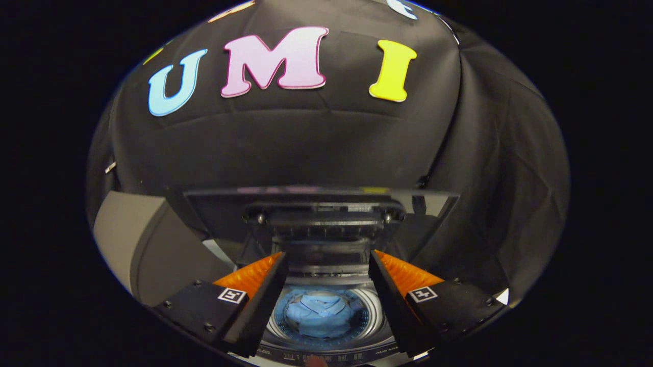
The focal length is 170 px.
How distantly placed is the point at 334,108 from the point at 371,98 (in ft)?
0.44

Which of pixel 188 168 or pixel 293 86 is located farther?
pixel 188 168

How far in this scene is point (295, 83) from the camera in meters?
0.42

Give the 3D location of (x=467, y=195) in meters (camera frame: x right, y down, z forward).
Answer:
(0.577, 0.026, 0.527)

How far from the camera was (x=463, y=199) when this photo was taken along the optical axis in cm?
54.4

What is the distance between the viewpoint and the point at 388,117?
20.79 inches

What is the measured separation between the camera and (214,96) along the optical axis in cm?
38.0

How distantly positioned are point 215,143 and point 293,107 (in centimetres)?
33.1

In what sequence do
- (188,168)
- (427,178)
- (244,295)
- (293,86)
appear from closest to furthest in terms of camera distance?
(244,295) → (293,86) → (188,168) → (427,178)

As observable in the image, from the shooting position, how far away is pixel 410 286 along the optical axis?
0.262 feet

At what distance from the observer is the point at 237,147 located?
1.741ft

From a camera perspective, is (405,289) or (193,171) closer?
(405,289)

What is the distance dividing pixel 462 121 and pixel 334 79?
1.799ft

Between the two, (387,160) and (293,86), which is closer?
(293,86)

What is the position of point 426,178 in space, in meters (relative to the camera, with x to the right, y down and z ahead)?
(0.486, -0.071, 0.742)

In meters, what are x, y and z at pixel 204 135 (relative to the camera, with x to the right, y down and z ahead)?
(-0.474, -0.237, 0.468)

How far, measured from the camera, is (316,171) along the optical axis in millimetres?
647

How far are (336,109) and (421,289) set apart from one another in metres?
0.57

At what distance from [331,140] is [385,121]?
0.22 metres

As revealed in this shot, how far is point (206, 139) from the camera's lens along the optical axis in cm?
47.9

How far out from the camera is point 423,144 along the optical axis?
611 mm

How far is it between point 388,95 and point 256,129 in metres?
0.48

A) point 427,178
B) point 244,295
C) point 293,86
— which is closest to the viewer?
point 244,295
